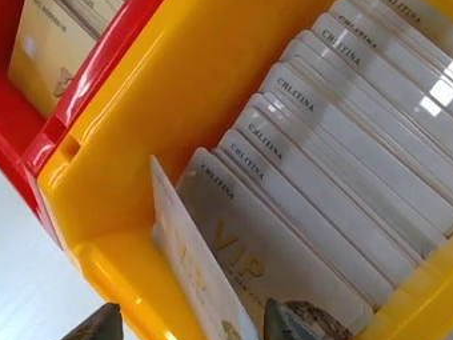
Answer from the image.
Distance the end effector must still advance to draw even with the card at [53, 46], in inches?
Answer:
5.7
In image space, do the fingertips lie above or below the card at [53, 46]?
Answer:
below
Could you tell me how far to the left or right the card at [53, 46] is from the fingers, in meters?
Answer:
0.066 to the left
